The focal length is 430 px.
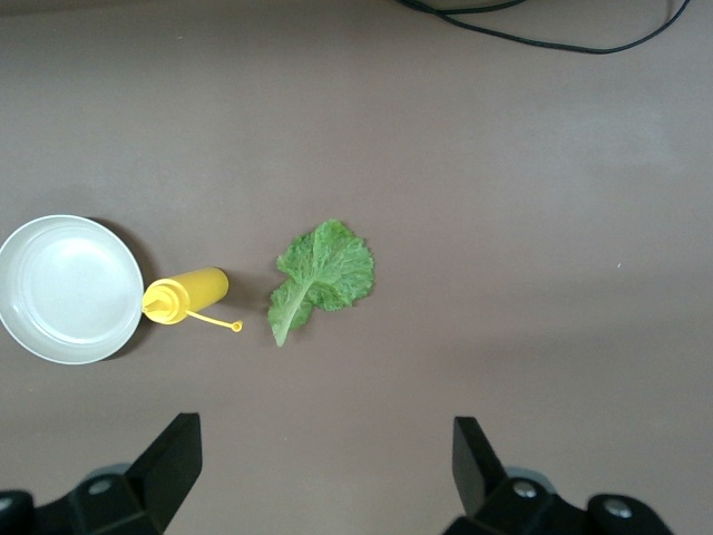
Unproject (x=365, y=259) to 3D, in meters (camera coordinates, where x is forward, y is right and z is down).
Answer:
(0.567, 0.008, -0.013)

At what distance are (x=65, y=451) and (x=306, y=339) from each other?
387mm

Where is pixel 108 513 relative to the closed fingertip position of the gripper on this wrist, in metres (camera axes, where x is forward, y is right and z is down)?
(-0.068, -0.046, -0.005)

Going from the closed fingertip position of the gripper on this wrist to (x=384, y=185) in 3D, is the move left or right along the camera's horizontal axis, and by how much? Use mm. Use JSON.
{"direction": "right", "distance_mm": 44}

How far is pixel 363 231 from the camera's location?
1.874ft

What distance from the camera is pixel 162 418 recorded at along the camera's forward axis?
60.3 cm

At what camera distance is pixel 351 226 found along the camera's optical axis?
1.872 ft

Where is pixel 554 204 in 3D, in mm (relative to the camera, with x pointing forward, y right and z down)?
(563, 256, -85)

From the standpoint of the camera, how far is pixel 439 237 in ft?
1.87

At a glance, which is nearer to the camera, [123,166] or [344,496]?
[123,166]

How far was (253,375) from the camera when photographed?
23.42 inches

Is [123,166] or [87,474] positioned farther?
[87,474]

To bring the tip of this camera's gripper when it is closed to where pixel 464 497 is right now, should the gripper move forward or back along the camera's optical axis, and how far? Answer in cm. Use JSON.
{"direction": "back", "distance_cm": 3.2}

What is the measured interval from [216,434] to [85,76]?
50.8 cm

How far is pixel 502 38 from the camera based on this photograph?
540mm

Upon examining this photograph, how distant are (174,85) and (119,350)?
14.33 inches

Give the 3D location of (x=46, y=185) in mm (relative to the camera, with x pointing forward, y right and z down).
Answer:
(567, -416, -111)

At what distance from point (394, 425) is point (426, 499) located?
0.401 feet

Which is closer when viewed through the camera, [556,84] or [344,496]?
[556,84]

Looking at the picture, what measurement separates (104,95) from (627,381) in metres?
0.80

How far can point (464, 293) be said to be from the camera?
0.58 metres

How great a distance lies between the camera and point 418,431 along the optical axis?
23.68 inches

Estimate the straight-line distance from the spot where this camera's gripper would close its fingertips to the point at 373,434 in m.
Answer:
0.47

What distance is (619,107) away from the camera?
548mm

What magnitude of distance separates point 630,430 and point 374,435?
35.7 cm
